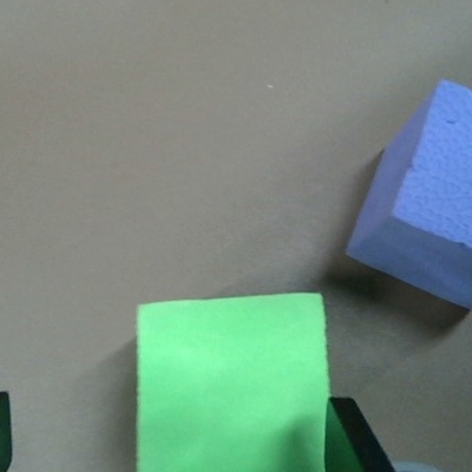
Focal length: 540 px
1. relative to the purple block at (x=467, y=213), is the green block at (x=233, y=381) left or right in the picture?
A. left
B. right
A
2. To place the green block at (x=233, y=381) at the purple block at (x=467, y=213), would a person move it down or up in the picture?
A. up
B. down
A
